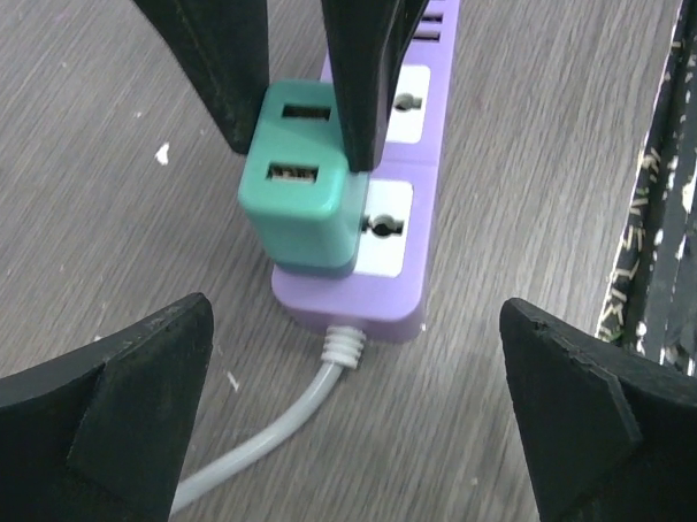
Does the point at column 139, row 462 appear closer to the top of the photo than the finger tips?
no
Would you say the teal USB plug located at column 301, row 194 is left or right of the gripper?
left
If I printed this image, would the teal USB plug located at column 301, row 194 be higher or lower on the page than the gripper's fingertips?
higher
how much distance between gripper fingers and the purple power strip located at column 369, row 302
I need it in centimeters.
0.7 centimeters
